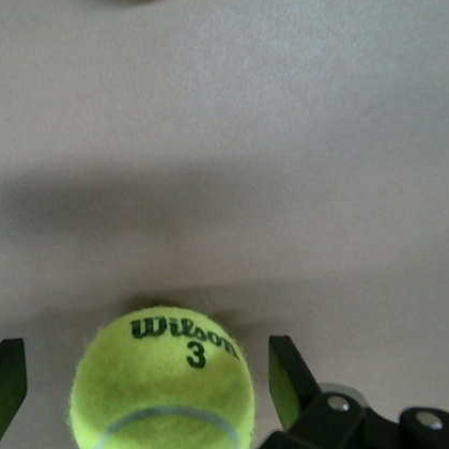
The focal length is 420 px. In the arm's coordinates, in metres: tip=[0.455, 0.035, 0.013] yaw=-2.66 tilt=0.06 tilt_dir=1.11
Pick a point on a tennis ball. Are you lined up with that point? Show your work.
Tennis ball: at (165, 384)
Spot straight below the gripper: (147, 344)
Offset right in the picture ≈ 0.009 m
Offset up in the picture ≈ 0.002 m
Picture right, in the arm's axes = (cos(yaw), sin(yaw)) = (cos(-2.66), sin(-2.66)) = (-0.886, -0.463)
Picture up, in the arm's axes = (-sin(yaw), cos(yaw)) = (0.463, -0.886)
Move = offset right · picture right + offset up · picture up = 0.009 · (-0.886, -0.463) + 0.002 · (0.463, -0.886) = (-0.007, -0.006) m
Target = tip + move = (0.455, 0.035) + (-0.007, -0.006) = (0.448, 0.029) m
Length of the move = √((-0.007)² + (-0.006)²) = 0.009 m
Lined up (within 0.02 m)? 0.009 < 0.02, so yes
